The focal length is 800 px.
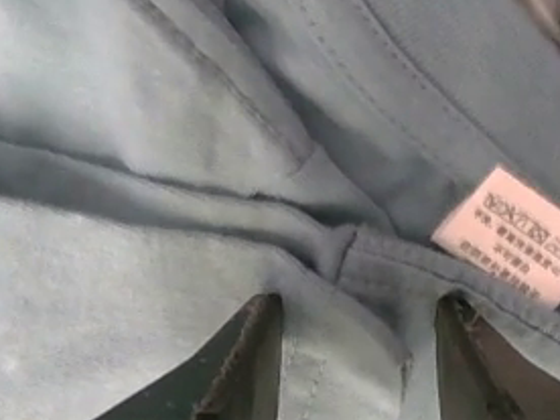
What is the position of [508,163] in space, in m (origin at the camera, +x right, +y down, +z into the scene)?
(0.039, -0.008, 0.133)

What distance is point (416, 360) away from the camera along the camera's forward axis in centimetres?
15.2

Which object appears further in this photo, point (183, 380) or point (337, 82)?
point (337, 82)

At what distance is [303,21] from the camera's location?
135 millimetres

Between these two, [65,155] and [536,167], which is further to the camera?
[65,155]

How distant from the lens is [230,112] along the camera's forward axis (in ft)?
0.466

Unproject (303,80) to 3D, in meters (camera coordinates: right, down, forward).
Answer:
(0.004, -0.023, 0.140)

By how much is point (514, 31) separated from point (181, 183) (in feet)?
0.220

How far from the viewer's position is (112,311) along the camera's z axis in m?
0.168

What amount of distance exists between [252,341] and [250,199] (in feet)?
0.116

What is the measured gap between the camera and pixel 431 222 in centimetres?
14.3

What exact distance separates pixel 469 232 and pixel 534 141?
20mm

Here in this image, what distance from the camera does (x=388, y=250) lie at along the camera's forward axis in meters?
0.143

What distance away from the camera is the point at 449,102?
13.3cm

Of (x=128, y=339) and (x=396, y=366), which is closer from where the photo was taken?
(x=396, y=366)

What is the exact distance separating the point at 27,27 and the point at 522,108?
0.090 meters

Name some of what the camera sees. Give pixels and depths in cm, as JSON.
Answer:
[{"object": "neck label", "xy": [520, 236], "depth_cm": 13.6}]

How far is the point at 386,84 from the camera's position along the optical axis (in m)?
0.135
